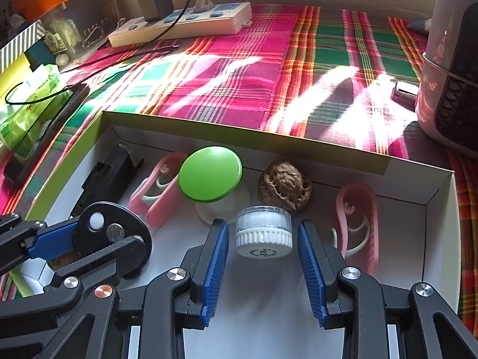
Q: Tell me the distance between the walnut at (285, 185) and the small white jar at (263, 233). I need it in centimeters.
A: 2.5 cm
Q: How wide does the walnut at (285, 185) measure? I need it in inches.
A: 1.1 in
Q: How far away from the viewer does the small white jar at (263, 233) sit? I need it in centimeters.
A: 10.4 cm
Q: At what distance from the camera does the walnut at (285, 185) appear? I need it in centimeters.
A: 11.5 cm
